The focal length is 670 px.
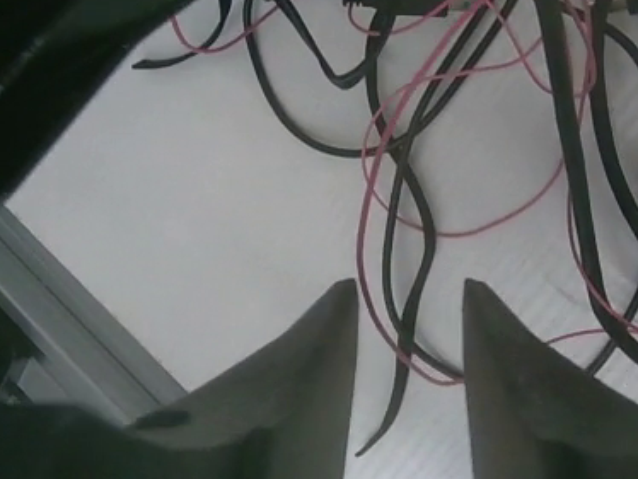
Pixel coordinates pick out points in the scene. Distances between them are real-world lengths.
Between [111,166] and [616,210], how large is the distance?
219 millimetres

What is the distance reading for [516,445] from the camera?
68mm

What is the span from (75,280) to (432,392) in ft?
0.61

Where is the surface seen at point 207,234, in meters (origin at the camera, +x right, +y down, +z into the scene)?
(-0.047, -0.002, 0.294)

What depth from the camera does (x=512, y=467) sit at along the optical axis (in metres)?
0.07

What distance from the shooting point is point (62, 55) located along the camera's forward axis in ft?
0.43

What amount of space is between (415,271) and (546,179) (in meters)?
0.06

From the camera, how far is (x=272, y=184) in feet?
0.90

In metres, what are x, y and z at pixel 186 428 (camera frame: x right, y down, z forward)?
(-0.014, 0.020, 0.073)

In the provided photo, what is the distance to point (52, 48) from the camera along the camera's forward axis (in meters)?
0.12

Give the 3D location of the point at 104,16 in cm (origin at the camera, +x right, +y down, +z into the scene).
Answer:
(-3.9, -4.1, 12.8)

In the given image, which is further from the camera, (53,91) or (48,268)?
(48,268)

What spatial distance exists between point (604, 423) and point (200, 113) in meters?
0.24

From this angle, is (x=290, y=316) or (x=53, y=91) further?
(x=290, y=316)

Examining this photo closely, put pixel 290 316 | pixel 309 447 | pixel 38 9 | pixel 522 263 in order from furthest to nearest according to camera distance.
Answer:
pixel 290 316, pixel 522 263, pixel 38 9, pixel 309 447

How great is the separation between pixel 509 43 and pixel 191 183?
14.6 centimetres

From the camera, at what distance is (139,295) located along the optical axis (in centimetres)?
32.0

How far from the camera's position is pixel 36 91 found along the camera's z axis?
13.1 cm

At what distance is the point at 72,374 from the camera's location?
35.2cm

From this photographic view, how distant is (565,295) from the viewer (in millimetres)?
222

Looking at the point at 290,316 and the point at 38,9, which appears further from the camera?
the point at 290,316

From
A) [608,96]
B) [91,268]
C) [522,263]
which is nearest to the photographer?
[608,96]

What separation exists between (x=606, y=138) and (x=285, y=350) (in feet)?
0.47
